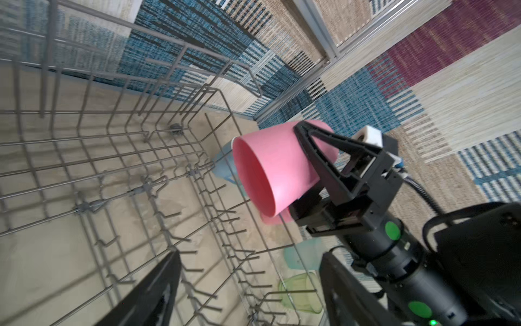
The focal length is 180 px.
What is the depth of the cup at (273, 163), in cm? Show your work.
Physical size ≈ 7.5 cm
Edge pixels: (262, 129), (288, 205)
Apparent size = sqrt((288 - 262)^2 + (205 - 129)^2) = 80 px
Distance from the camera = focal length * physical size / apparent size = 180 * 7.5 / 80 = 16.9 cm
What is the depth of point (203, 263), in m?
0.379
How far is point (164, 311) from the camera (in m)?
0.077
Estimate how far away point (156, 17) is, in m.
0.346
